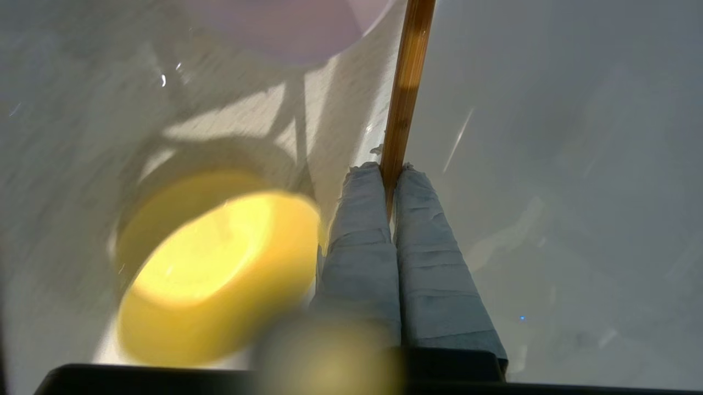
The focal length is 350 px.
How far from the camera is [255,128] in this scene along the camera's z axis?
8.09 inches

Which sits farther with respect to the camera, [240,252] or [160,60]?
[240,252]

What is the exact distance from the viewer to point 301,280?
0.253 meters

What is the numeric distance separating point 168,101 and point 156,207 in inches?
2.13

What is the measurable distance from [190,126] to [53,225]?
0.076 m

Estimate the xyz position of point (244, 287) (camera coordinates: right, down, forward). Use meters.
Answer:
(-0.077, 0.063, 0.253)

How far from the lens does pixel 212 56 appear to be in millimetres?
170

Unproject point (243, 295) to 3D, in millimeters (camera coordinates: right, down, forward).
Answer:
(-78, 68, 251)

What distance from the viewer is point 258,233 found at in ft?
0.813

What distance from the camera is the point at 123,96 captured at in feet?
0.508

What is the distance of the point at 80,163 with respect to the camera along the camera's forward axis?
157 mm

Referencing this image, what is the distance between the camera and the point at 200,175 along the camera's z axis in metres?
0.197

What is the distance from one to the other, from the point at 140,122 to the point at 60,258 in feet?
0.254

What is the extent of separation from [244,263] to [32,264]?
0.116 metres

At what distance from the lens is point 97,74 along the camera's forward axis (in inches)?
5.70

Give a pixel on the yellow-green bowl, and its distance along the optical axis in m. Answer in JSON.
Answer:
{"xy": [219, 274], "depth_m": 0.245}

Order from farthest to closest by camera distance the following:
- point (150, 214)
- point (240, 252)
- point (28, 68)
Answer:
point (240, 252), point (150, 214), point (28, 68)
